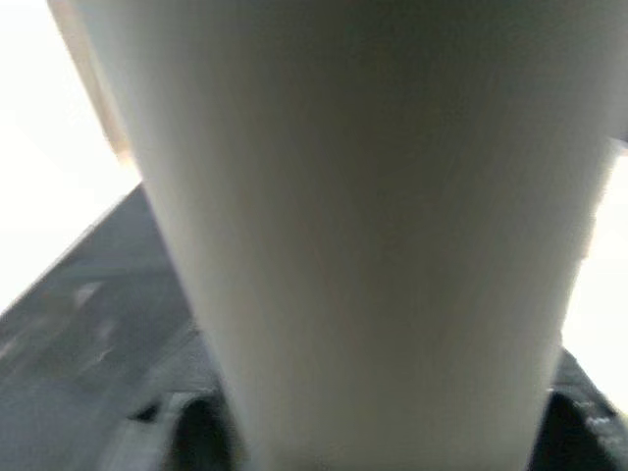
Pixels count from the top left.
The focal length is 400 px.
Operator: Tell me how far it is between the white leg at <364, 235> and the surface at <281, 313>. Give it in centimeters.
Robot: 1.5 centimeters
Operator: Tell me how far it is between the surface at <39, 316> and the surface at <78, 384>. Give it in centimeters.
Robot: 10.6 centimeters
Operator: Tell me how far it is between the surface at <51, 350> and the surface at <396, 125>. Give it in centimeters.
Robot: 34.1 centimeters
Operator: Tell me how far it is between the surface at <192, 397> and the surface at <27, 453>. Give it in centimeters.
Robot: 23.8 centimeters
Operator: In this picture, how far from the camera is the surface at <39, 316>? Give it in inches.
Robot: 13.0 inches
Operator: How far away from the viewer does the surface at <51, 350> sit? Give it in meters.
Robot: 0.294 meters
